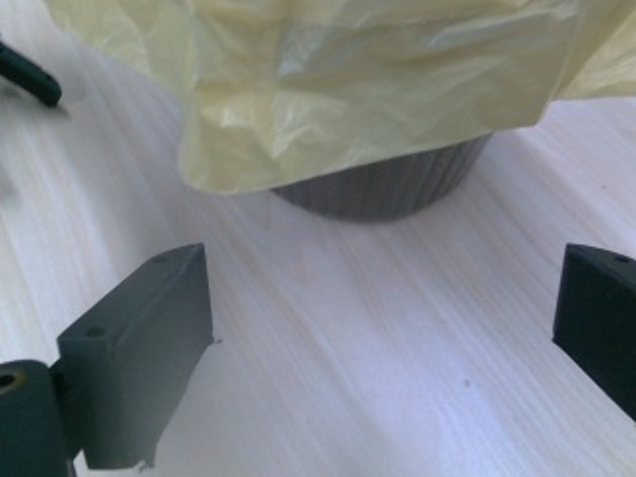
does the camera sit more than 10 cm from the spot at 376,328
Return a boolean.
True

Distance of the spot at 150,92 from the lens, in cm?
Approximately 31.2 cm.

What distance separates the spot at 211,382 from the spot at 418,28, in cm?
Approximately 18.8 cm.

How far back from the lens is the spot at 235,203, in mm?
Approximately 270 mm.

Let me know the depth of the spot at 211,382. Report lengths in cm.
Approximately 22.2 cm.

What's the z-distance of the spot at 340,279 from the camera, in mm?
Approximately 246 mm.

